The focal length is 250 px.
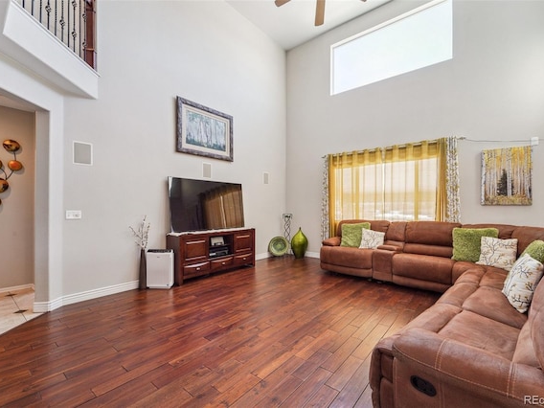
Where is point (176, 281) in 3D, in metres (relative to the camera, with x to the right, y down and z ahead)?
(-1.42, 1.16, 3.83)

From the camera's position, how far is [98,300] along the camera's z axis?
10.8 feet

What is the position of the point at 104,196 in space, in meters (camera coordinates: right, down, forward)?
(-2.26, -0.10, 3.49)

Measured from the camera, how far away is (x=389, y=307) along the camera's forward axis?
9.65 feet

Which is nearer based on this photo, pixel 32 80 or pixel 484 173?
pixel 32 80

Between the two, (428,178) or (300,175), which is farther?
(300,175)

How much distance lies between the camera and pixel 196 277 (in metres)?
4.17

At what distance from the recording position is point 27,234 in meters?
3.95

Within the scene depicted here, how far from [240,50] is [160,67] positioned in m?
2.03

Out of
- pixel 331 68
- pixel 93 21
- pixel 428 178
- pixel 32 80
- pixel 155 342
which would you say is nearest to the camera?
pixel 155 342

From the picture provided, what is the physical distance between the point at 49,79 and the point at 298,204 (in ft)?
15.5

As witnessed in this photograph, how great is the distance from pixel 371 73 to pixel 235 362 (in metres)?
5.66

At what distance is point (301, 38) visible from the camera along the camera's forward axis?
600 cm

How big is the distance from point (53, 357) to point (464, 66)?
643cm

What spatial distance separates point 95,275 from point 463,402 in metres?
3.93

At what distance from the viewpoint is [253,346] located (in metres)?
2.16

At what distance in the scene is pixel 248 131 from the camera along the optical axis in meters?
5.50

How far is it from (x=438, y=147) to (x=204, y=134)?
415 centimetres

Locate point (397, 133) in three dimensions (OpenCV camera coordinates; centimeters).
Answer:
(242, -135, 474)

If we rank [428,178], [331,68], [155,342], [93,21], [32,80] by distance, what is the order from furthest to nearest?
[331,68]
[428,178]
[93,21]
[32,80]
[155,342]

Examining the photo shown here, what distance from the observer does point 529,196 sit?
11.7 ft

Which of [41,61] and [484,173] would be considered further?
[484,173]

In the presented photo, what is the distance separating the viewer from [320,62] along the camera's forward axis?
19.2 feet
